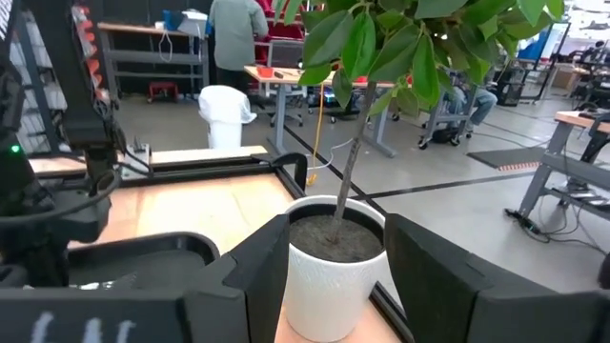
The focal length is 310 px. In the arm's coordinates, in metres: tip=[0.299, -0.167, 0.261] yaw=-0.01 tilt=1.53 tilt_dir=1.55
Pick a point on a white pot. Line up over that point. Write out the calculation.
White pot: pixel (329, 286)
Where the gripper would land: below the image
Offset right in the image ≈ 0.027 m
Offset up in the image ≈ 0.141 m
Image right, in the arm's axes = (cos(yaw), sin(yaw)) = (cos(-0.01), sin(-0.01)) = (1.000, -0.010)
Image up, in the arm's axes = (-sin(yaw), cos(yaw)) = (0.010, 1.000)
Move = offset right × image right + offset up × image up = 0.027 × (1.000, -0.010) + 0.141 × (0.010, 1.000) = (0.028, 0.141) m
Goal = tip + move = (0.299, -0.167) + (0.028, 0.141) = (0.327, -0.026) m
Length of the move = √(0.028² + 0.141²) = 0.144 m
Already lined up (within 0.02 m)? 0.144 ≥ 0.02, so no
